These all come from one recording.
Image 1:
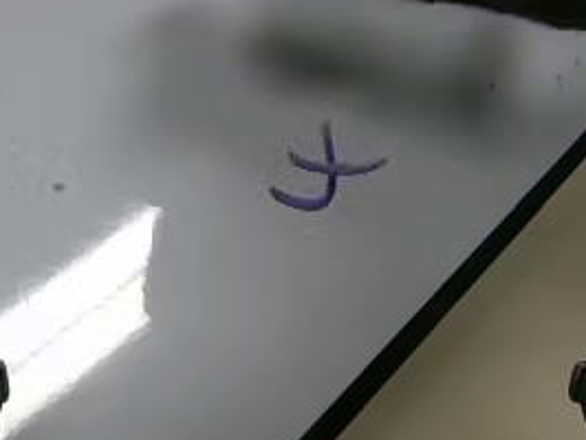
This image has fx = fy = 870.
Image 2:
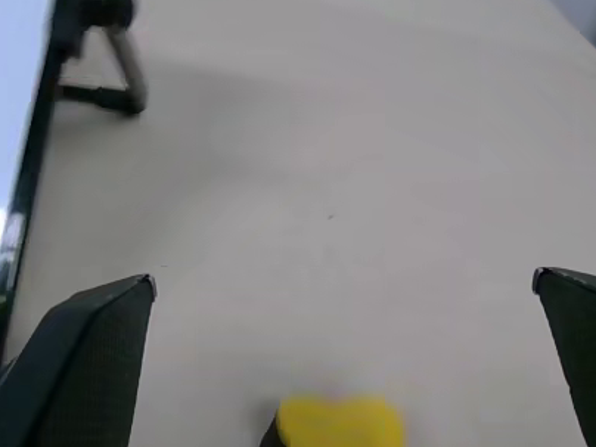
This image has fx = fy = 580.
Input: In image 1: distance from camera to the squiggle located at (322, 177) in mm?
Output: About 167 mm from the camera.
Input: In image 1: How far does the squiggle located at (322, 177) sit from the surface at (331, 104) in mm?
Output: About 16 mm, straight-line.
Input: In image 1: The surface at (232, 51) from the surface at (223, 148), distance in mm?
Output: Around 22 mm, point to point.
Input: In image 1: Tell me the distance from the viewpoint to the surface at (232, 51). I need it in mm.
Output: Depth: 173 mm.
